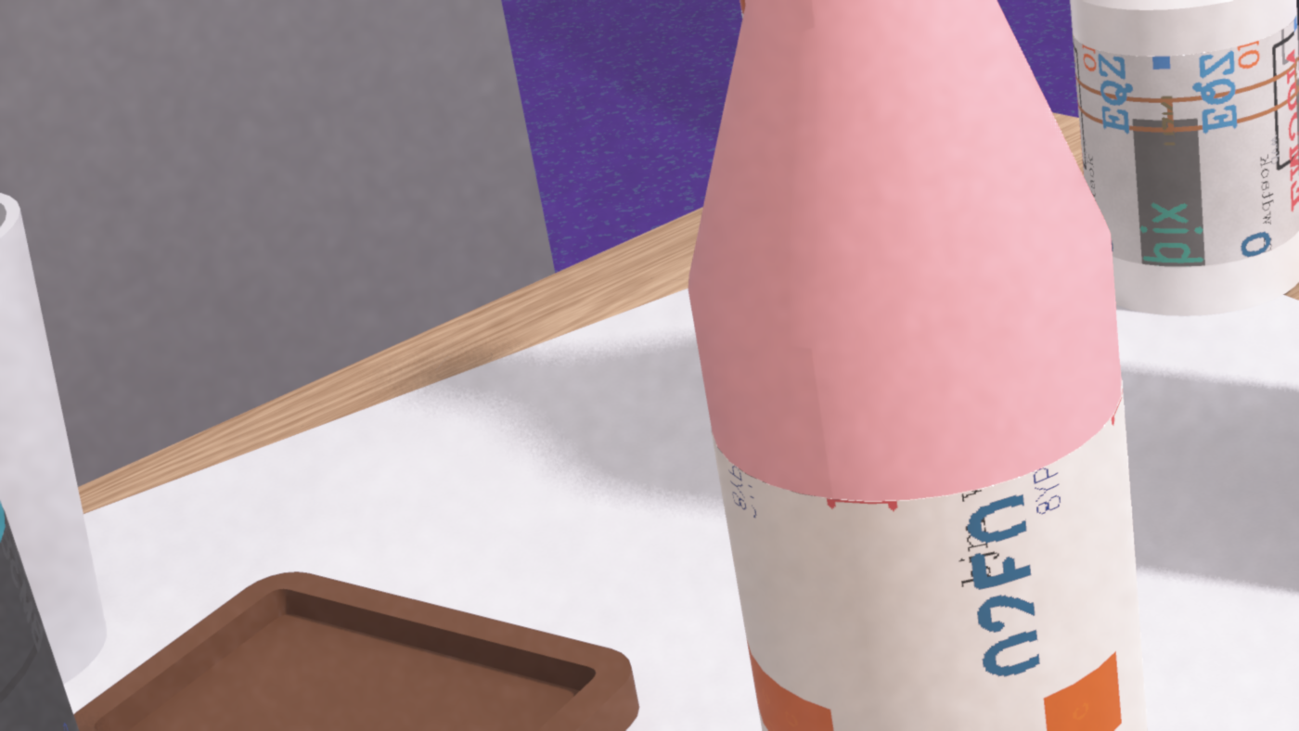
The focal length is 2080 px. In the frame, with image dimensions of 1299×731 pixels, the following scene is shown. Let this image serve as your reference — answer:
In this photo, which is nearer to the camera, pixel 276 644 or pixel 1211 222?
pixel 276 644

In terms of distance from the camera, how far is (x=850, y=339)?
0.888ft

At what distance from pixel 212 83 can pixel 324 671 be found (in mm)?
527

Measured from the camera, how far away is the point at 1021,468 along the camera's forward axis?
0.279m

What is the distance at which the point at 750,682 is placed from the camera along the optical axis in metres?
0.450

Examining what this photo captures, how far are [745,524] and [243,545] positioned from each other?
274 millimetres

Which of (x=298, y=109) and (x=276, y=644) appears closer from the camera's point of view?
(x=276, y=644)

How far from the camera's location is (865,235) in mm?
269

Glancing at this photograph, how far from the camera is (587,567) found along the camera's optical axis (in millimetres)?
505

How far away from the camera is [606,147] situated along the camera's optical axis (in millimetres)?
2977

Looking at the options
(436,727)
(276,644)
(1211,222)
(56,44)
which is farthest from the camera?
(56,44)

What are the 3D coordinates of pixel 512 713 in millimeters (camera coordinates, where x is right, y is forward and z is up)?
(-30, 448, -75)

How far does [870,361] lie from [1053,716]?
6.4 cm

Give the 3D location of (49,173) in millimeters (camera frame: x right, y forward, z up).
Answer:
(-263, 911, 84)

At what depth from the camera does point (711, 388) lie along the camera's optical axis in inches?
11.65

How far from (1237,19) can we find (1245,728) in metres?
0.211

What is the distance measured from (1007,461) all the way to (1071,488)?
13 millimetres

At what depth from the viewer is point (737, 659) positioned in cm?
45.9

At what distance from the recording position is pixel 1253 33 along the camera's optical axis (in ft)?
1.779

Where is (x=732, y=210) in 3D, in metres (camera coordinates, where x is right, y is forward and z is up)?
(0.011, 0.281, 0.021)

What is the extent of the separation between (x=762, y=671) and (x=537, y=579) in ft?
0.642

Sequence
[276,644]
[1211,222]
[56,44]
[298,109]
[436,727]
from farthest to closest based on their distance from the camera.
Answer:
[298,109], [56,44], [1211,222], [276,644], [436,727]

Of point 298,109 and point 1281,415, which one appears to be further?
point 298,109
